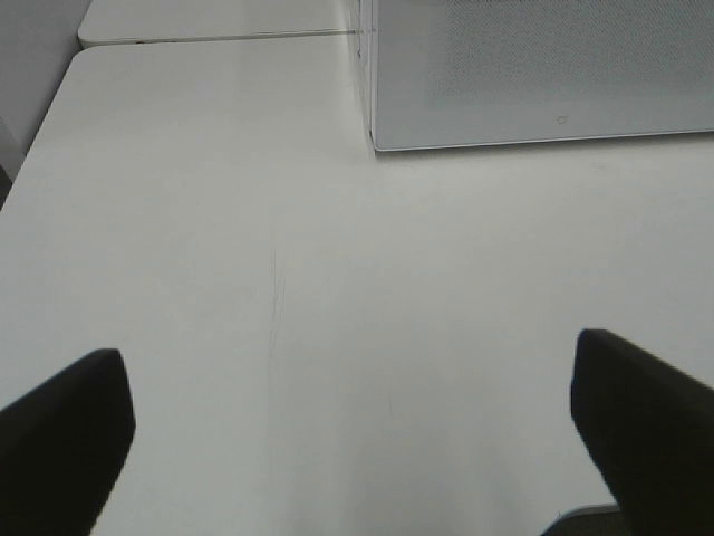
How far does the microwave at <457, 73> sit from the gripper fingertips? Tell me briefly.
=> Distance from the fingertips to the microwave at <457, 73>: 40.0 cm.
